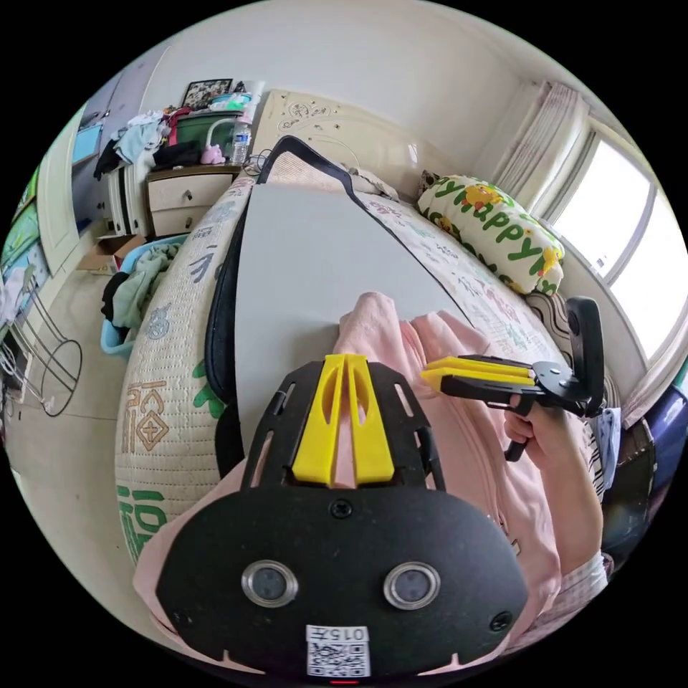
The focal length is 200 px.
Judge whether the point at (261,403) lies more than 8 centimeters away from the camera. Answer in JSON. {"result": true}
